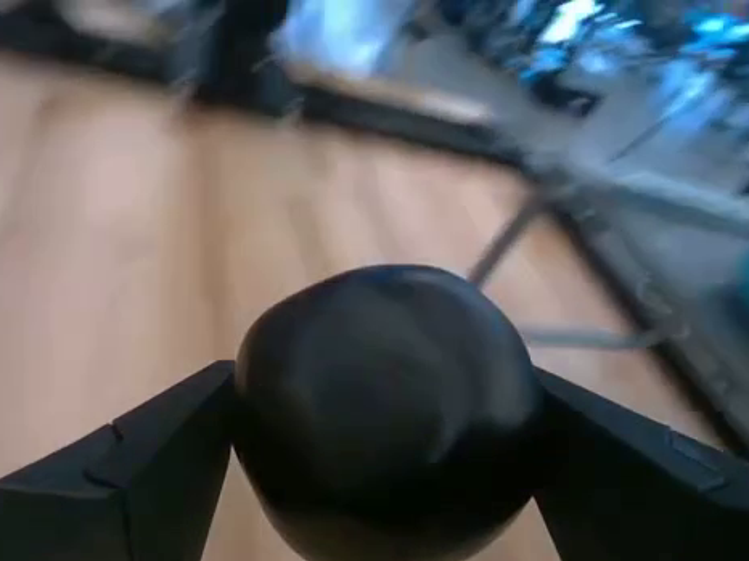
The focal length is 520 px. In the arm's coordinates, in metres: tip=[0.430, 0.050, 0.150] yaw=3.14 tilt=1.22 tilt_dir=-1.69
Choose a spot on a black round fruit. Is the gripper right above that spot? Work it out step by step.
Black round fruit: pixel (383, 404)
Spot straight below the gripper: (383, 381)
Gap right in the image ≈ -0.010 m
Gap up in the image ≈ -0.022 m
Image right, in the arm's axes = (cos(yaw), sin(yaw)) = (cos(3.14), sin(3.14)) = (-1.000, 0.002)
Image up, in the arm's axes = (-sin(yaw), cos(yaw)) = (-0.002, -1.000)
Move = gap right · image right + gap up · image up = -0.010 · (-1.000, 0.002) + (-0.022) · (-0.002, -1.000) = (0.010, 0.022) m
New position = tip + move = (0.430, 0.050) + (0.010, 0.022) = (0.440, 0.072) m
Distance to move = √(0.010² + 0.022²) = 0.024 m
Lined up (within 0.02 m)? 0.024 ≥ 0.02, so no
